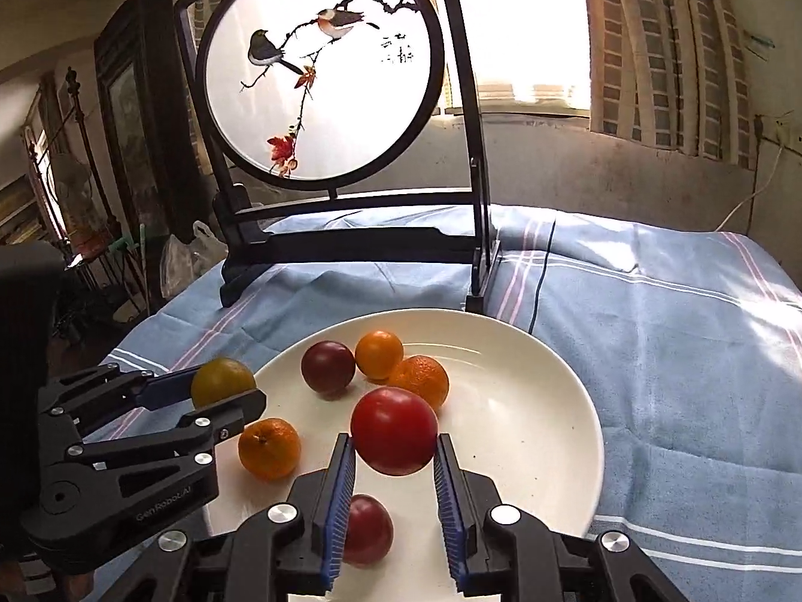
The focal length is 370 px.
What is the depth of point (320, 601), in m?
0.163
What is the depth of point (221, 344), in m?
0.361
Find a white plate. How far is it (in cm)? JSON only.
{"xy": [520, 420], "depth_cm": 23.8}
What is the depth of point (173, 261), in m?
1.099
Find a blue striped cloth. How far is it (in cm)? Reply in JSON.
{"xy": [680, 413], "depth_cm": 21.6}
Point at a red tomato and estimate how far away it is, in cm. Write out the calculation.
Location: (394, 426)
Endpoints: (394, 387), (394, 475)
Size in the image = 475 - 387 = 88 px
True size ≈ 2.8 cm
Depth = focal length * true size / size in the image = 370 * 2.8 / 88 = 11.8 cm
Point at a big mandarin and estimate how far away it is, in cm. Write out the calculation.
Location: (421, 374)
Endpoints: (398, 365), (448, 392)
Size in the image = sqrt((448 - 398)^2 + (392 - 365)^2) = 57 px
True size ≈ 3.9 cm
Depth = focal length * true size / size in the image = 370 * 3.9 / 57 = 25.3 cm
